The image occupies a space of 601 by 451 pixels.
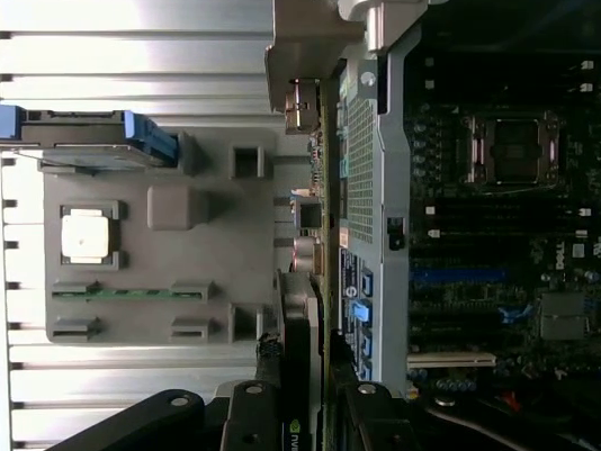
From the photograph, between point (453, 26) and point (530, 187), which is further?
point (530, 187)

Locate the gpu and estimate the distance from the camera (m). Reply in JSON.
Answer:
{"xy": [304, 309], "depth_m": 0.141}

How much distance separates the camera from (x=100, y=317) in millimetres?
419

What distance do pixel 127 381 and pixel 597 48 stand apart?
21.44 inches

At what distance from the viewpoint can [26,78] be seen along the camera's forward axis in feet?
1.352

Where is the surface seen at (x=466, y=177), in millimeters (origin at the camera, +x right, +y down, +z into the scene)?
(156, -46, 422)

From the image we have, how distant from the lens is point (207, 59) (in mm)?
420

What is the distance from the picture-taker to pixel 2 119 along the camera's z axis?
257mm

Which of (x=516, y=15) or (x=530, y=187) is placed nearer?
(x=516, y=15)

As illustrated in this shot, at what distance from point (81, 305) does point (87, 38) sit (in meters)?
0.256

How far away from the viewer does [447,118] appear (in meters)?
0.416

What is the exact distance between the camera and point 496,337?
0.434 m

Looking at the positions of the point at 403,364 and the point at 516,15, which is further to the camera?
the point at 516,15

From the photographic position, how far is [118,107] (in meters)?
0.417

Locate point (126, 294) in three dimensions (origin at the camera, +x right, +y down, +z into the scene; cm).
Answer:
(-16.1, 6.3, 40.3)

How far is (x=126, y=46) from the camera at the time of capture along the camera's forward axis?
41.5 centimetres

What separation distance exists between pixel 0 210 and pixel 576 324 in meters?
0.569

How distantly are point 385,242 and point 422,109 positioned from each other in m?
0.198
